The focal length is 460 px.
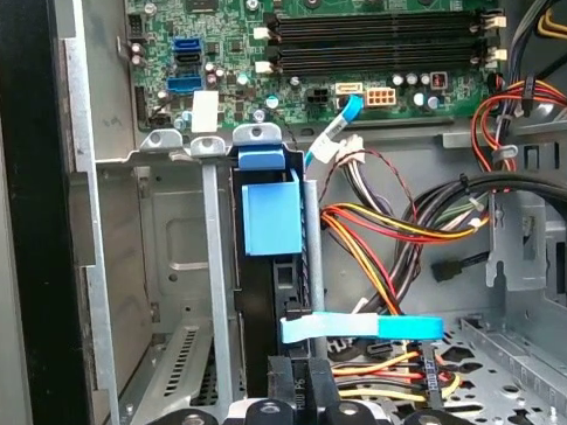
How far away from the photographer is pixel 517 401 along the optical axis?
234mm

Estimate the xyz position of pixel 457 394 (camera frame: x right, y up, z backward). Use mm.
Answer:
(92, -96, -247)

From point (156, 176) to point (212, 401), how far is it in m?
0.160

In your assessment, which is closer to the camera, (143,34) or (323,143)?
(323,143)

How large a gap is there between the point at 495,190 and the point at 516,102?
0.219ft

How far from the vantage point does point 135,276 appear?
28.8 centimetres

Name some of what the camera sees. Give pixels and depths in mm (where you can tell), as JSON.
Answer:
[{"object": "motherboard", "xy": [367, 18], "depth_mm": 295}, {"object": "disk", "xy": [275, 223], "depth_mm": 169}, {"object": "blue ribbon cable", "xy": [361, 327]}]

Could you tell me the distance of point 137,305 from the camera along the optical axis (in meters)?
0.280

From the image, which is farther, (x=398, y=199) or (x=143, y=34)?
(x=398, y=199)

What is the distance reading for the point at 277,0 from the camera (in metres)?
0.294

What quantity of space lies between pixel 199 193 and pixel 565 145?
22.4cm

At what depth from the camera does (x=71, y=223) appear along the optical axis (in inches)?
6.01

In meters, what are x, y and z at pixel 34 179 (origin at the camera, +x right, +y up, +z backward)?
(-0.080, 0.011, -0.146)

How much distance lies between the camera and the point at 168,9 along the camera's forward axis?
0.955 feet

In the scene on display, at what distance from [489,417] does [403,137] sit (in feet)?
0.590

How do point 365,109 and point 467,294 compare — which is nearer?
point 365,109

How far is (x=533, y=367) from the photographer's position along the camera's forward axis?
0.885 ft

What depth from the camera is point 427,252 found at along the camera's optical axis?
0.334 metres
